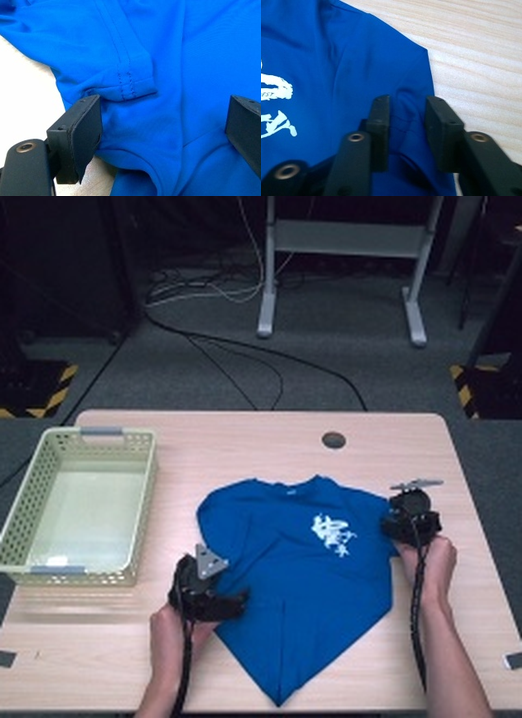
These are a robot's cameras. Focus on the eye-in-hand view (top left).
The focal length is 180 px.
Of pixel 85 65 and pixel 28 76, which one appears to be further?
pixel 28 76

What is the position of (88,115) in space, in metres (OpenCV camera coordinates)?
(-0.018, 0.008, 0.079)

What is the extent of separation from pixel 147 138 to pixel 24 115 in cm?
9.4

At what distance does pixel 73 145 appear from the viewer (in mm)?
68

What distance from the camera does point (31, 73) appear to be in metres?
0.152

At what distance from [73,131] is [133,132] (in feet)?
0.144

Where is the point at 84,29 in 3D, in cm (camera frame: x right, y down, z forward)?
(-3.5, -5.2, 14.0)

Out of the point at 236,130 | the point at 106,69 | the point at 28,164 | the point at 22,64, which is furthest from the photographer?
the point at 22,64

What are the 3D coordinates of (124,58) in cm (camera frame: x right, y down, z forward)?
(-0.4, -2.7, 12.5)

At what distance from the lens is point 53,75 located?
0.150 metres

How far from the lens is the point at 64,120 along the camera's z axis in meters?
0.072

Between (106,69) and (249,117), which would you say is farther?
(106,69)

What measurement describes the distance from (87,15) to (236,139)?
0.461 ft

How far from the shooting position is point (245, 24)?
0.522ft

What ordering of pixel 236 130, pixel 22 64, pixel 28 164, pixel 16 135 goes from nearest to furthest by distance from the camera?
1. pixel 28 164
2. pixel 236 130
3. pixel 16 135
4. pixel 22 64

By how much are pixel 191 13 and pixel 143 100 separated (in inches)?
4.24

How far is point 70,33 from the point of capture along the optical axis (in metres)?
0.137

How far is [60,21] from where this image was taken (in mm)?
143

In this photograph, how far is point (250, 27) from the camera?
0.158 metres

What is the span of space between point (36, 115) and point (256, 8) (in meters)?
0.217

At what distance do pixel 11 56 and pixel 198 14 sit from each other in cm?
16.9

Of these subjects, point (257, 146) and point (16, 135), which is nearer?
point (257, 146)

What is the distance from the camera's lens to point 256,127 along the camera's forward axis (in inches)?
2.79
